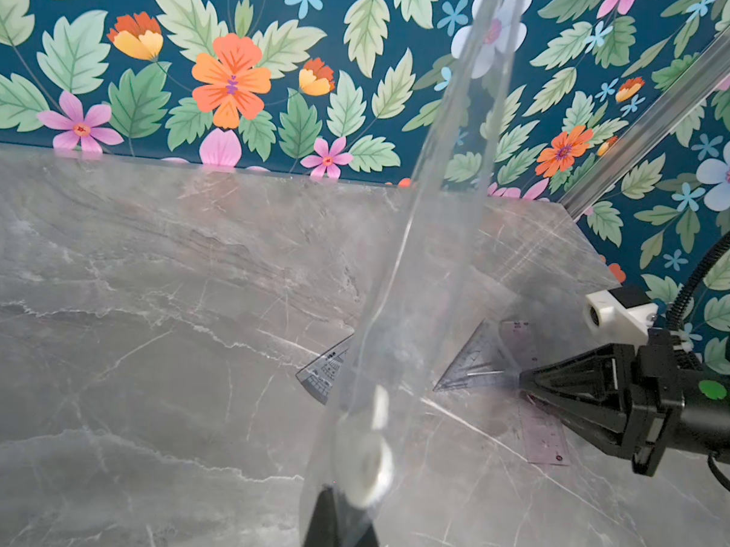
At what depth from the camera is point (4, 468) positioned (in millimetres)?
206

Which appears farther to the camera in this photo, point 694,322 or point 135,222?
point 694,322

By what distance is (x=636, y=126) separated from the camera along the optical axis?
0.625 meters

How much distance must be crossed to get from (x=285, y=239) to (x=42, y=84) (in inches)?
8.99

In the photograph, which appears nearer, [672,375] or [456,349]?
[672,375]

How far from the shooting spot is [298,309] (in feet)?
1.139

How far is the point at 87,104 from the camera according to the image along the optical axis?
34.3 centimetres

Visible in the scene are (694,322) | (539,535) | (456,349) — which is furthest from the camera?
(694,322)

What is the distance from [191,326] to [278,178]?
0.194 m

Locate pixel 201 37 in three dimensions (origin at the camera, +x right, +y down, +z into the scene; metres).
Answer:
(-0.139, -0.186, 0.338)

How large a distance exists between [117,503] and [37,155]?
275 millimetres

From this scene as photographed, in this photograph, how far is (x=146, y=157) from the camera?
15.52 inches

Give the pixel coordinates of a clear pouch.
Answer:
(420, 265)

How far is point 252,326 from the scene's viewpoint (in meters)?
0.319

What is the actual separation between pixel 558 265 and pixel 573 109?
7.76 inches

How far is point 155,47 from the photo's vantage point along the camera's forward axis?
33.1 centimetres

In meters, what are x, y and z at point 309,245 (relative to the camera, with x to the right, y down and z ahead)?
(-0.056, -0.026, 0.397)

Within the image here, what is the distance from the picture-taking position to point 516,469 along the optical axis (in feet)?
1.139
